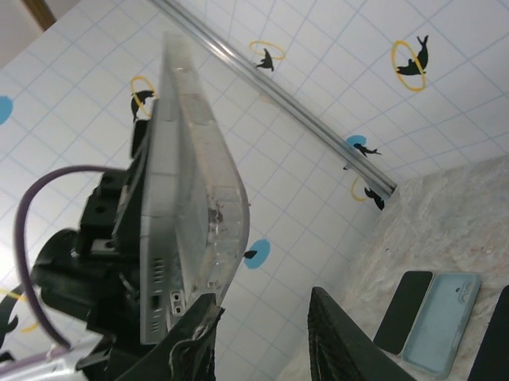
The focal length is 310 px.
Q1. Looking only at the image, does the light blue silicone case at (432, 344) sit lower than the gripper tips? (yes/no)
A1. yes

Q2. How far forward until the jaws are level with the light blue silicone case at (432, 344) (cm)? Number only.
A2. 22.2

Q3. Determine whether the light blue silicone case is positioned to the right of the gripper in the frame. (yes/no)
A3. yes

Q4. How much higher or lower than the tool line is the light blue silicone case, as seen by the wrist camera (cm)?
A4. 30.4 down

